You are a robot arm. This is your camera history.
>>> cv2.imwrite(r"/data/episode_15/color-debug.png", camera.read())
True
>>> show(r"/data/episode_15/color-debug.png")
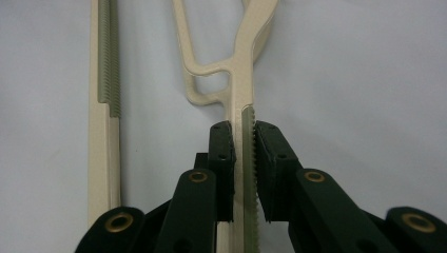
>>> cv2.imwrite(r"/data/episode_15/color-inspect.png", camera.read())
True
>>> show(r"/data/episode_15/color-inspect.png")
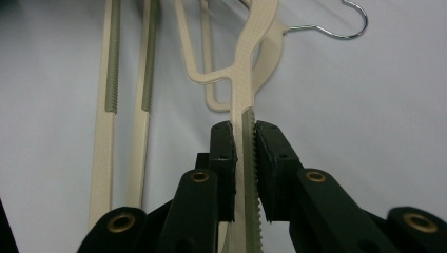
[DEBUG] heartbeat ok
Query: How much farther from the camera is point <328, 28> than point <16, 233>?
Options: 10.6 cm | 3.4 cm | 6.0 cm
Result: 6.0 cm
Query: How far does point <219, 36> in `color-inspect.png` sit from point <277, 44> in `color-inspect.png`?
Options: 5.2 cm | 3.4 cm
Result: 5.2 cm
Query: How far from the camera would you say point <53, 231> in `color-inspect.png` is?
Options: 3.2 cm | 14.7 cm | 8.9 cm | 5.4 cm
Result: 14.7 cm
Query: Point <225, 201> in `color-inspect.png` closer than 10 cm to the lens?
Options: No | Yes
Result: Yes
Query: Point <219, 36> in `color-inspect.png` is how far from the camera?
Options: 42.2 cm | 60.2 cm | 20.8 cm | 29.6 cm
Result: 20.8 cm
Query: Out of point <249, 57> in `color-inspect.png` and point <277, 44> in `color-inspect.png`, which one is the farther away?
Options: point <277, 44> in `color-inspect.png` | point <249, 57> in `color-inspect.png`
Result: point <277, 44> in `color-inspect.png`
